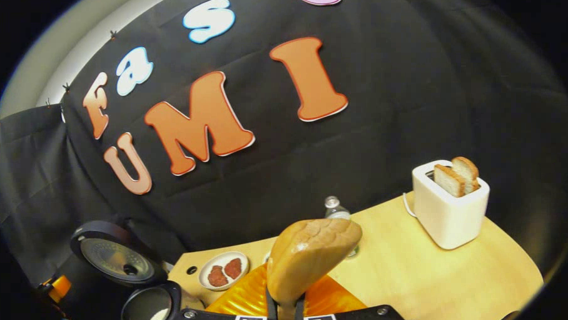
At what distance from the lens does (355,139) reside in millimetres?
604

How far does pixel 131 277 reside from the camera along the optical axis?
28.0cm

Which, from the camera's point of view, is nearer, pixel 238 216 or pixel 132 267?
pixel 132 267

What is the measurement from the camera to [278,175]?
25.87 inches

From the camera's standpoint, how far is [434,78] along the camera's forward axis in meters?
0.50

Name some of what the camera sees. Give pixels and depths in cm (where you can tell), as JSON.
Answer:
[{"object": "toaster", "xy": [448, 205], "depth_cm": 27.7}, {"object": "table", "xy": [443, 293]}]

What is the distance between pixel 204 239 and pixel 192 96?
0.67 metres

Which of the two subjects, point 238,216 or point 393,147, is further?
point 238,216

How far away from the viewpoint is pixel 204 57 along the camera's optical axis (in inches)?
21.80

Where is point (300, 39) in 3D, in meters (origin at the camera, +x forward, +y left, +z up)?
(0.525, -0.053, 0.434)

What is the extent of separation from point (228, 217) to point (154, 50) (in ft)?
2.71

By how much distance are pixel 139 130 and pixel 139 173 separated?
0.21 meters

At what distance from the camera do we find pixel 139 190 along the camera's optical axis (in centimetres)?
71.6

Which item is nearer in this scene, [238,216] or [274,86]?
[274,86]

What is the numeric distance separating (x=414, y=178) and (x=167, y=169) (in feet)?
2.73

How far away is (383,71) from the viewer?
53.0cm

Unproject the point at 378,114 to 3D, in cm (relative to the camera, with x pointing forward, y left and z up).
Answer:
(57.3, -30.1, 16.7)

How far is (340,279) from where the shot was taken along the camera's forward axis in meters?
0.39
